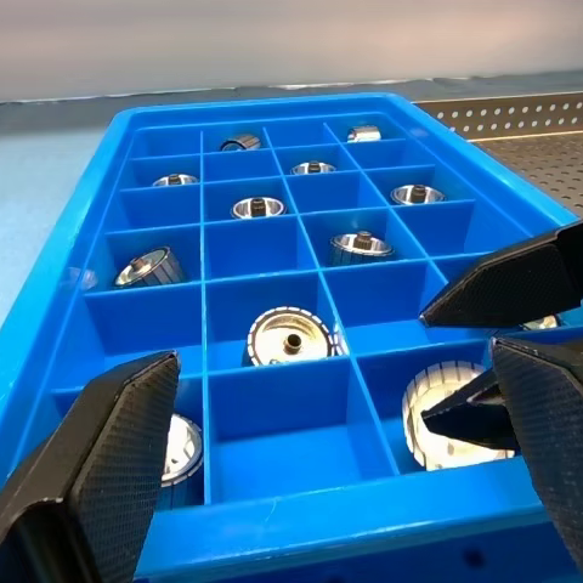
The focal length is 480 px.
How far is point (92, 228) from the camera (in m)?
0.230
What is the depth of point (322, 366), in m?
0.169
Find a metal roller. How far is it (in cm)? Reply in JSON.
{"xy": [158, 267], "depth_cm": 22.5}
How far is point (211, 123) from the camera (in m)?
0.373
